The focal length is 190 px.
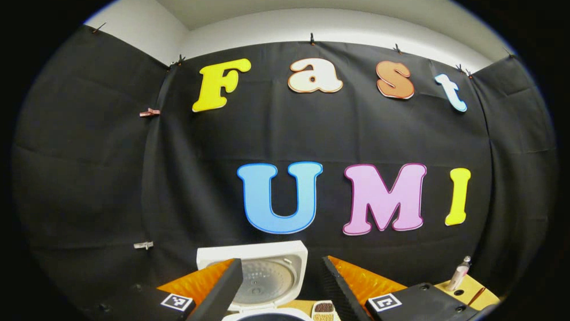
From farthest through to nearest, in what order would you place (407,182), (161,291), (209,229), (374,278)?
1. (209,229)
2. (407,182)
3. (374,278)
4. (161,291)

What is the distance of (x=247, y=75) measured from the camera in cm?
76.7

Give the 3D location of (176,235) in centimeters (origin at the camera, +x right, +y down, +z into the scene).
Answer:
(-47.7, 36.4, 64.1)

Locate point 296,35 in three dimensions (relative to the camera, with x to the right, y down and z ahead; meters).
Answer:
(0.069, -0.818, 0.828)

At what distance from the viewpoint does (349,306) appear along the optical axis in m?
0.06

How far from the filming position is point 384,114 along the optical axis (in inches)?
25.57

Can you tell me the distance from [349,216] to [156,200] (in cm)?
82.6

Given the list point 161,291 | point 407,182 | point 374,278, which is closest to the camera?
point 161,291

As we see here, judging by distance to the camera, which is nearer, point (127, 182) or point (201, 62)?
point (127, 182)

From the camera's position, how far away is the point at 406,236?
0.51 metres

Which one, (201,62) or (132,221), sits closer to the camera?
(132,221)

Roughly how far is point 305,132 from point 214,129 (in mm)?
376

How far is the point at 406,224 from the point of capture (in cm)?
52.2

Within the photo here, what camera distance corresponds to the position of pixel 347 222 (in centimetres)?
60.2

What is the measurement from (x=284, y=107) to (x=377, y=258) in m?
0.76

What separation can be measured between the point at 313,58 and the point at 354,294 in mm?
961

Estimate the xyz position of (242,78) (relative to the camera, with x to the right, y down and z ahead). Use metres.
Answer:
(-0.195, -0.438, 0.765)

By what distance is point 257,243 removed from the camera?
619mm

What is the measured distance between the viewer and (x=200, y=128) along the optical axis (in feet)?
2.39

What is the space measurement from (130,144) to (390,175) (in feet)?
3.60

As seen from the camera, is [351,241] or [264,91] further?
[264,91]

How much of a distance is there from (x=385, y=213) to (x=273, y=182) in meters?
0.43

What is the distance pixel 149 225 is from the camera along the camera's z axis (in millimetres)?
631
